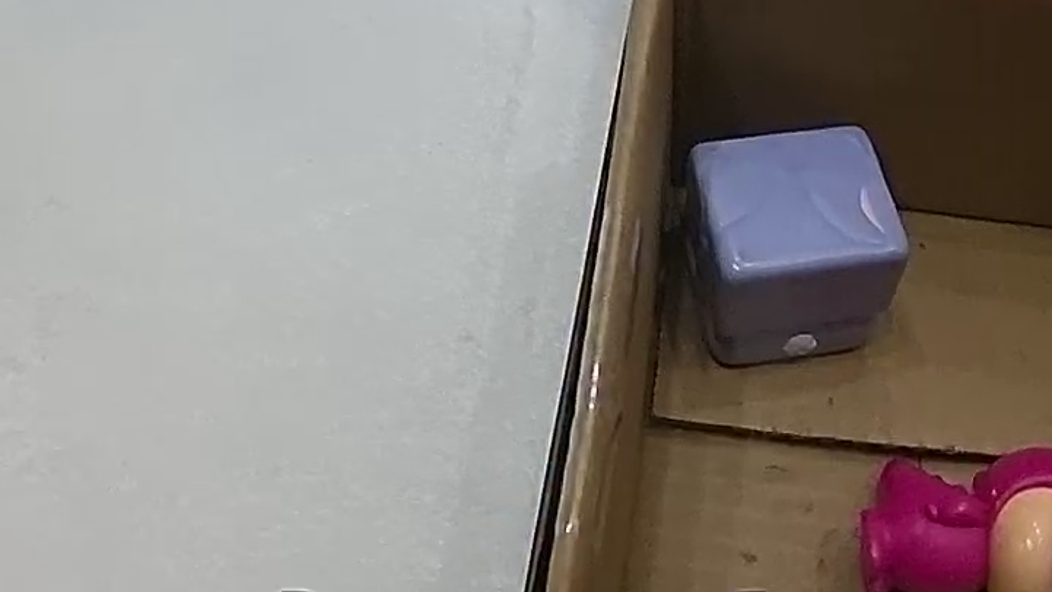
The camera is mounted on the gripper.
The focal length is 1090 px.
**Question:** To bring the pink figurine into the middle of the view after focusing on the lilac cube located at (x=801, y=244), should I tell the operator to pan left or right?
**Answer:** right

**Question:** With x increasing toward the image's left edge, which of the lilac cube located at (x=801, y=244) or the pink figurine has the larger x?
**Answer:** the lilac cube

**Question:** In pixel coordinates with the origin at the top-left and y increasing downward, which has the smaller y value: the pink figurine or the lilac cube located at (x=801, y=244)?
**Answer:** the lilac cube

